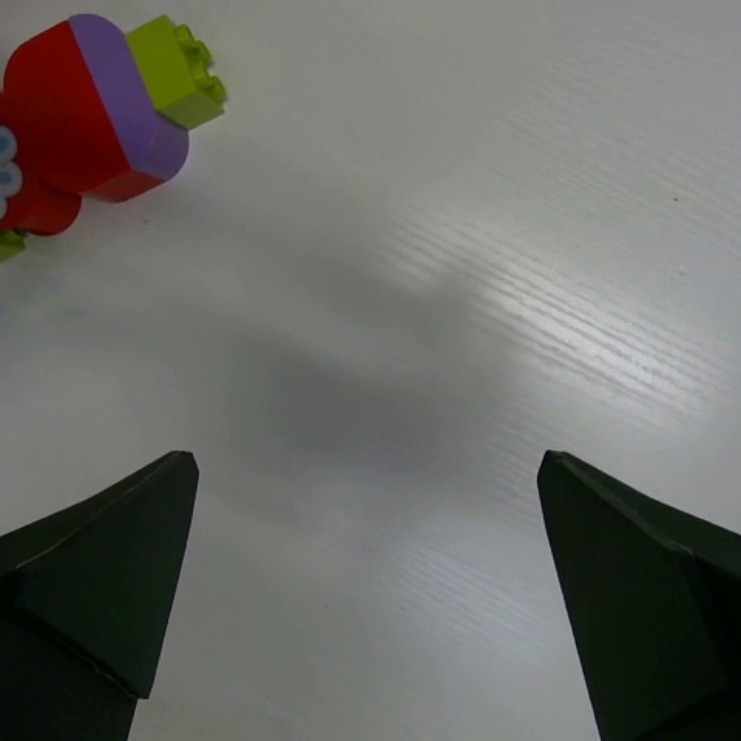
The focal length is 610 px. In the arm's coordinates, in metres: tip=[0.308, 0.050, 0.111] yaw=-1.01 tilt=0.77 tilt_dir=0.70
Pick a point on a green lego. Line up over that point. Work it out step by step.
Green lego: pixel (189, 96)
Where the gripper would land: (405, 399)
Gap right in the picture ≈ -0.084 m
Gap up in the picture ≈ 0.124 m
Picture right, in the arm's axes = (cos(yaw), sin(yaw)) = (cos(-1.01), sin(-1.01)) = (0.532, -0.847)
Picture up, in the arm's axes = (-sin(yaw), cos(yaw)) = (0.847, 0.532)
Move = gap right × picture right + gap up × picture up = -0.084 × (0.532, -0.847) + 0.124 × (0.847, 0.532) = (0.060, 0.137) m
Goal = tip + move = (0.308, 0.050) + (0.060, 0.137) = (0.368, 0.187) m
Distance to move = √(0.060² + 0.137²) = 0.150 m
Lined up before the move (within 0.02 m)? 0.150 ≥ 0.02, so no
